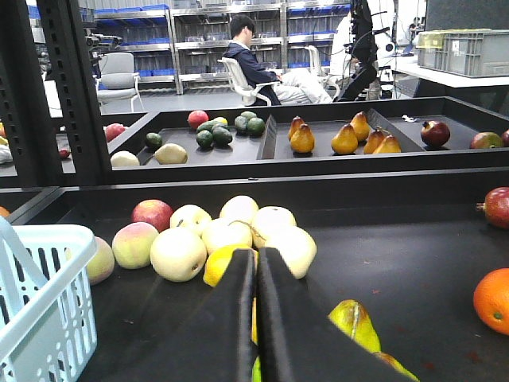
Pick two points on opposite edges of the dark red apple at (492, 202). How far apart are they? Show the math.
Real size ≈ 6.4 cm
Endpoints: (492, 189), (492, 224)
Size in pixels = 224 − 189 = 35 px
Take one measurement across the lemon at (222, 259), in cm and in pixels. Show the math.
Real size ≈ 7.2 cm
Endpoints: (203, 279), (238, 244)
Size in pixels = √((238 − 203)² + (279 − 244)²) = 49 px
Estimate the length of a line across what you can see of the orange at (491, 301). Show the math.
Real size ≈ 6.4 cm
Endpoints: (491, 272), (491, 327)
Size in pixels = 327 − 272 = 55 px
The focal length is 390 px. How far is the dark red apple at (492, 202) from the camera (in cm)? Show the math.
Distance from the camera = focal length × real size ÷ size in pixels = 390 × 6.4 ÷ 35 = 71.3 cm
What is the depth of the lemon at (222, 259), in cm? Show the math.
Distance from the camera = focal length × real size ÷ size in pixels = 390 × 7.2 ÷ 49 = 57.3 cm
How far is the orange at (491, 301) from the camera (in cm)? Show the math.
Distance from the camera = focal length × real size ÷ size in pixels = 390 × 6.4 ÷ 55 = 45.4 cm
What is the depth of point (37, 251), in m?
0.481
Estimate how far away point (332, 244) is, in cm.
69.5
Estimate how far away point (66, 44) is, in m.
0.760
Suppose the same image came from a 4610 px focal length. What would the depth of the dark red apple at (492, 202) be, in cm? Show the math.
Distance from the camera = focal length × real size ÷ size in pixels = 4610 × 6.4 ÷ 35 = 843.0 cm
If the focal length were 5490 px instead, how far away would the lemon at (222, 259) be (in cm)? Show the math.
Distance from the camera = focal length × real size ÷ size in pixels = 5490 × 7.2 ÷ 49 = 806.7 cm
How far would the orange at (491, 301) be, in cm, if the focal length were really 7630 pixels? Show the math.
Distance from the camera = focal length × real size ÷ size in pixels = 7630 × 6.4 ÷ 55 = 887.9 cm
